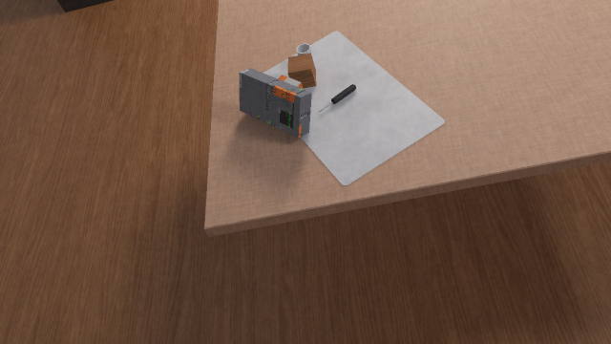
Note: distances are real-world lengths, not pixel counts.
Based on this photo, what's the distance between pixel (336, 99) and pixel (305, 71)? ~8.8 cm.
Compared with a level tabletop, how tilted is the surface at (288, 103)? ~65°.
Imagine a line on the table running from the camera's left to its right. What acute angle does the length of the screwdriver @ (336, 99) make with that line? ~36°.
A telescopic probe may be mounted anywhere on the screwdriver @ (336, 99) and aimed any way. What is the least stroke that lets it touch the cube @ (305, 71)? ~6.2 cm.
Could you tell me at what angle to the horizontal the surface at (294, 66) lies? ~1°.
